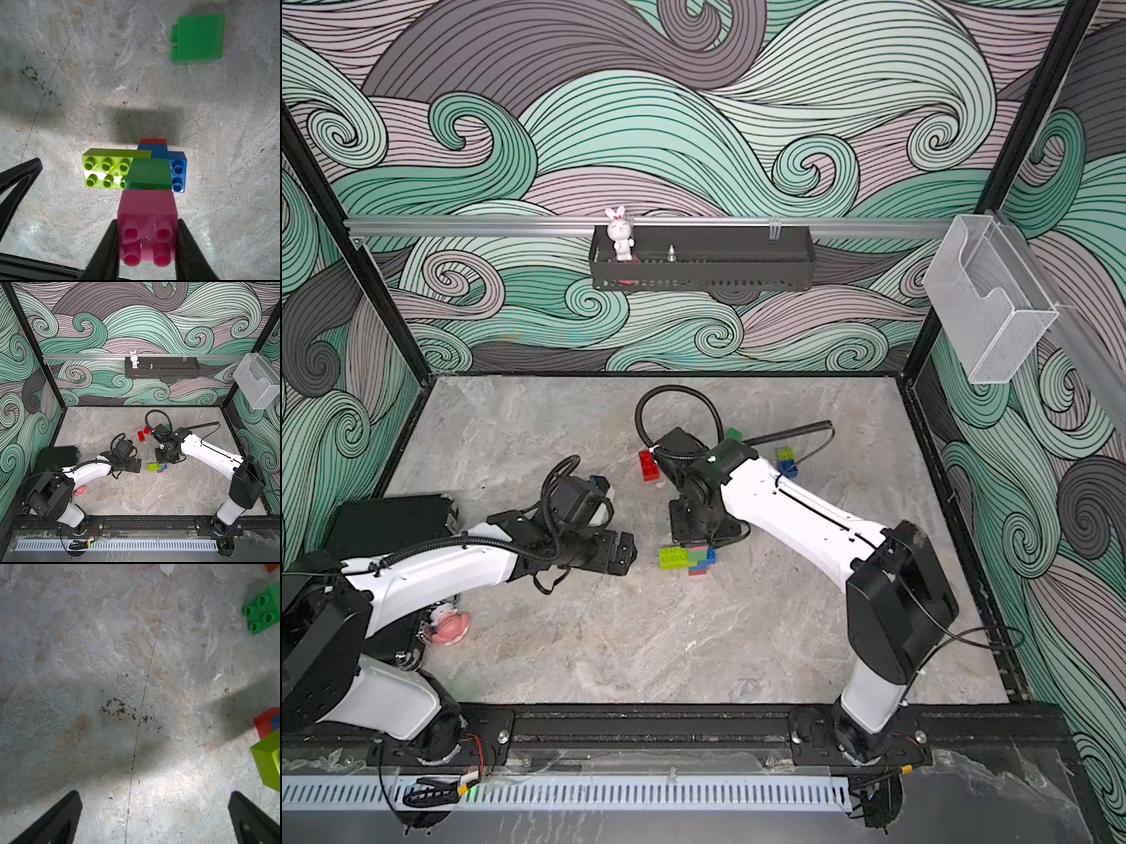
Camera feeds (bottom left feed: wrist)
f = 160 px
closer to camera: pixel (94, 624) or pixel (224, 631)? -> Pixel (94, 624).
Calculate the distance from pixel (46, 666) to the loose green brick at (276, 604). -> 21.1 centimeters.
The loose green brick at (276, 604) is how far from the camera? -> 13.8 centimeters.
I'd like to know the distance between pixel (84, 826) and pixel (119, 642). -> 14.7 centimeters.
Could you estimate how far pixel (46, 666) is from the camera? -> 13.3 centimeters.
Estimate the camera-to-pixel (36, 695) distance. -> 13.1 centimeters.
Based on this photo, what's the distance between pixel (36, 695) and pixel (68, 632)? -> 5.4 centimeters.
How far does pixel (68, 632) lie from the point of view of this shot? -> 13.7 centimeters.
